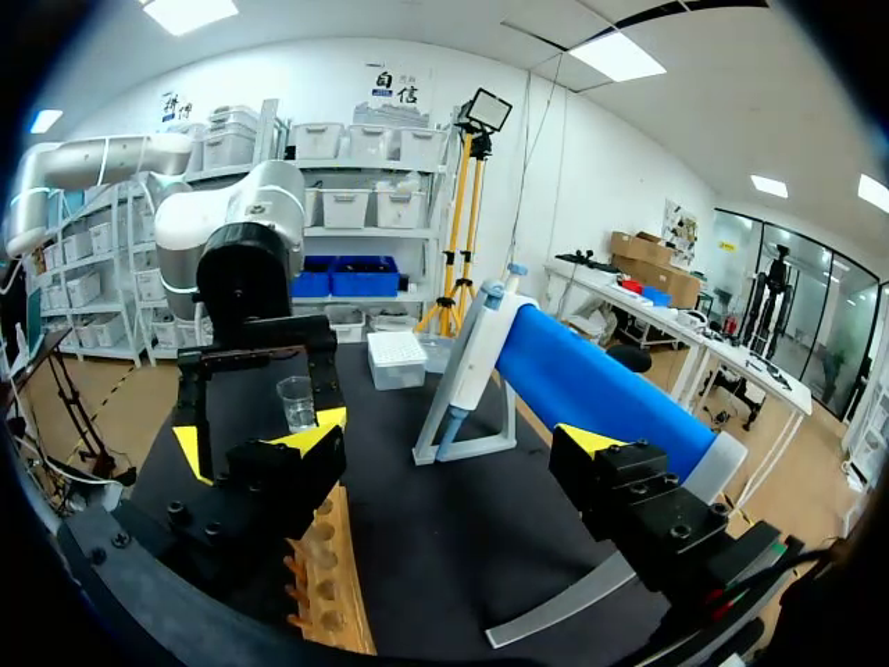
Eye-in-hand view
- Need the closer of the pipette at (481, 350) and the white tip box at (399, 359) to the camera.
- The pipette is nearer the lens.
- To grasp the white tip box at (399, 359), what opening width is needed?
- Approximately 0.113 m.
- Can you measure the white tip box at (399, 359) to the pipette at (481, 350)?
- Straight line: 0.321 m.
